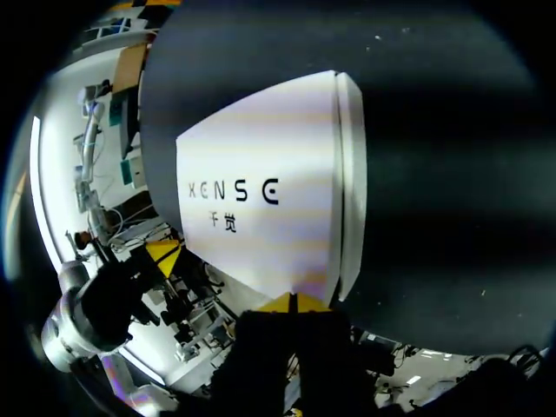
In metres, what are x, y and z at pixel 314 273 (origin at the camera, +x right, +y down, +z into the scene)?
(0.013, 0.029, 0.100)

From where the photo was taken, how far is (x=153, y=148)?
36.2 cm

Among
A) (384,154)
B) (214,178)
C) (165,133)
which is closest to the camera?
(384,154)

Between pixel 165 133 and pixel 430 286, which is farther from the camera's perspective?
pixel 165 133

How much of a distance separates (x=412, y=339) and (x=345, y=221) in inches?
6.70

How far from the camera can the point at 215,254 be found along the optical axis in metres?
0.162

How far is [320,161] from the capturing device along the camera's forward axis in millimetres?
84

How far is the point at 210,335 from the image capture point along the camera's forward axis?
10.044ft

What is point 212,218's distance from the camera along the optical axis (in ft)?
0.495

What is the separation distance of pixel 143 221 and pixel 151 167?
149.0cm

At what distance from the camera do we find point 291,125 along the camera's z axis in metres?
0.087

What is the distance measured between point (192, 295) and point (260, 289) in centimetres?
284.2

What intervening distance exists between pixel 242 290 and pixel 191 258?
100.3 centimetres

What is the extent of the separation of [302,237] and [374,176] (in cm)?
6.5

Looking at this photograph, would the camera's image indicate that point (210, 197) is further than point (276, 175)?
Yes

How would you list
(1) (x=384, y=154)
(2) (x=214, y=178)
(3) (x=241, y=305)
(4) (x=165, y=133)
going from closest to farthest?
(1) (x=384, y=154) → (2) (x=214, y=178) → (4) (x=165, y=133) → (3) (x=241, y=305)

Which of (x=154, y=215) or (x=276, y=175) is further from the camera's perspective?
(x=154, y=215)

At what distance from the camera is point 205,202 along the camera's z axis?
153 millimetres

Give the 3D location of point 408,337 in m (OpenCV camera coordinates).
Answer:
(0.128, 0.125, 0.137)

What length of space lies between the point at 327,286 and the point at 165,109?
424 millimetres

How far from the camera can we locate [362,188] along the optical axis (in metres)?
0.106

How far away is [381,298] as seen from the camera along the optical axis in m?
0.143

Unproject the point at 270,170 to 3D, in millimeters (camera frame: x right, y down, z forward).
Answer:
(-12, -30, 102)
